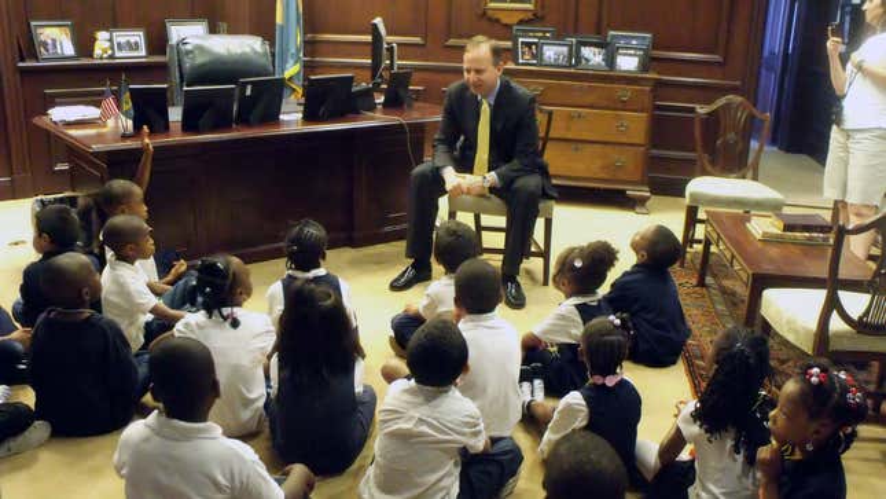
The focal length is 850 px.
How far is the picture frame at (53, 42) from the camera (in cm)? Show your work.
Edges: (32, 41), (74, 41)
True size: about 28.0 cm
Size in pixels = 74 - 32 = 42 px
Distance from the camera = focal length * true size / size in pixels = 850 * 28.0 / 42 = 566.7 cm
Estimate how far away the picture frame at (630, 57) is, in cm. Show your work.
Edges: (612, 59), (649, 59)
True size: about 25.3 cm
Size in pixels = 649 - 612 = 37 px
Distance from the camera = focal length * true size / size in pixels = 850 * 25.3 / 37 = 581.2 cm
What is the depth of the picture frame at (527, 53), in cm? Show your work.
Edges: (527, 37), (527, 65)
True size: about 19.8 cm
Size in pixels = 65 - 37 = 28 px
Distance from the camera = focal length * true size / size in pixels = 850 * 19.8 / 28 = 601.1 cm
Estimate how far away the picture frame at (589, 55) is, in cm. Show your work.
Edges: (574, 53), (610, 53)
True size: about 25.0 cm
Size in pixels = 610 - 574 = 36 px
Distance from the camera = focal length * true size / size in pixels = 850 * 25.0 / 36 = 590.3 cm
